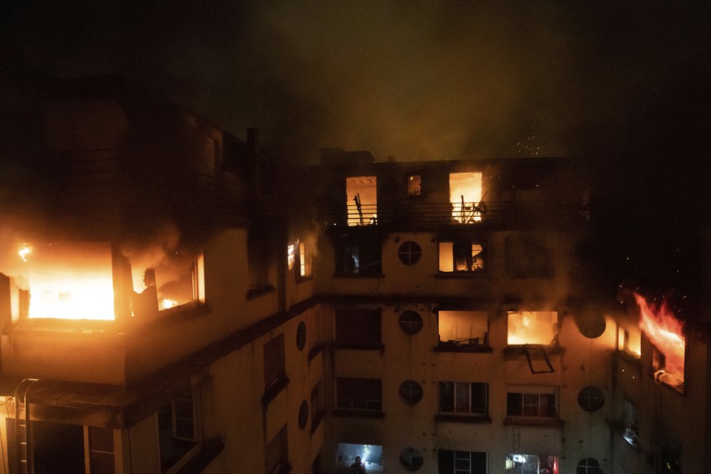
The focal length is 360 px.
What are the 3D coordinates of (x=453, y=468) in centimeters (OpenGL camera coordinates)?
(416, -985, -1532)

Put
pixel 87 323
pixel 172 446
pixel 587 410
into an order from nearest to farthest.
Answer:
1. pixel 87 323
2. pixel 172 446
3. pixel 587 410

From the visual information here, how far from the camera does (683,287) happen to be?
10211 mm

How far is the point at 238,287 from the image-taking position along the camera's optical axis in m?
9.28

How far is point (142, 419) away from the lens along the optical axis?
5.39 meters

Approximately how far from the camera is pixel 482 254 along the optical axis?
49.3ft

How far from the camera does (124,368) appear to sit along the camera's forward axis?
5609 mm

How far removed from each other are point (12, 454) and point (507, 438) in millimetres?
15493

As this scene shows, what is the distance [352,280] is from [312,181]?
488cm

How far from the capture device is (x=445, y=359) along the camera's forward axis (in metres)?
15.0

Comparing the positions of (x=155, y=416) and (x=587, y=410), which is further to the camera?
(x=587, y=410)

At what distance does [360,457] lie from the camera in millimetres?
15680

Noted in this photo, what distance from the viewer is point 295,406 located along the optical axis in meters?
12.2

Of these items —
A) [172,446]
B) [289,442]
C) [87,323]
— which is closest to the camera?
[87,323]

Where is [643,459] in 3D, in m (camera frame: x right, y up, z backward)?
(9.64, -7.44, -12.04)

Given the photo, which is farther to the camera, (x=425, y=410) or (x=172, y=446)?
(x=425, y=410)

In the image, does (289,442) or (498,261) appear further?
(498,261)

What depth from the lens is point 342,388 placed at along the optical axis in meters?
15.8

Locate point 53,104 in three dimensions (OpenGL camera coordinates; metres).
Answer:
(-5.76, 2.52, -6.87)

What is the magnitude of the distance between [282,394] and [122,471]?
19.8ft

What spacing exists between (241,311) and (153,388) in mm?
3635

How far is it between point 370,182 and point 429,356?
8235 mm

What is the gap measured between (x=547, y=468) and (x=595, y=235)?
9.83 meters
